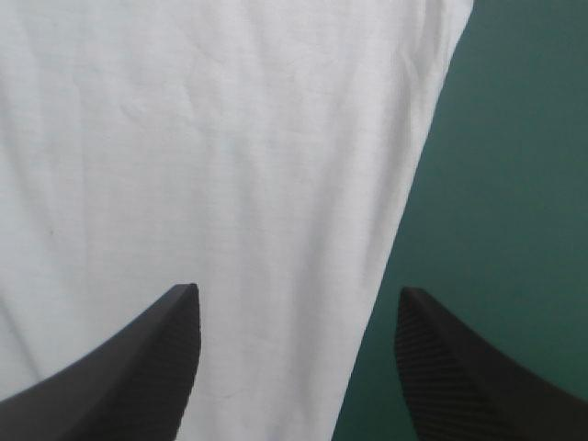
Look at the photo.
(1) What's the move from fingertips to the T-shirt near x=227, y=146, per gripper axis?
Solution: Left by 31 millimeters, up by 24 millimeters, forward by 93 millimeters.
